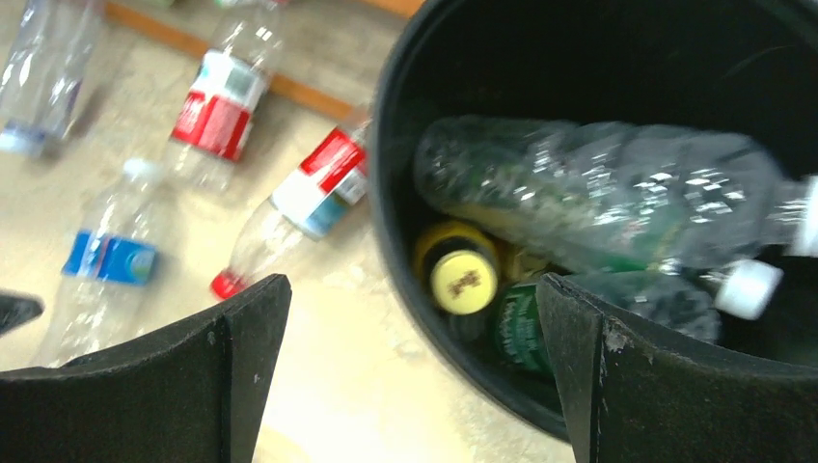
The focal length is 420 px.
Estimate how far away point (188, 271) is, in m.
0.416
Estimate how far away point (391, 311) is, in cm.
41.5
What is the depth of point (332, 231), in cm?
43.1
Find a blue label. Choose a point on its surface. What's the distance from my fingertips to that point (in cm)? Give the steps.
Where the fingertips would meet: pixel (412, 281), depth ≈ 15.0 cm
Blue label: pixel (109, 258), depth ≈ 35.7 cm
Ahead = object depth - fingertip depth = 35.7 - 15.0 = 20.7 cm
Right of the fingertips ≈ -26.5 cm
Down from the fingertips ≈ 0.2 cm
Total distance = √(ahead² + right² + down²) = √(20.7² + (-26.5)² + 0.2²) = 33.6 cm
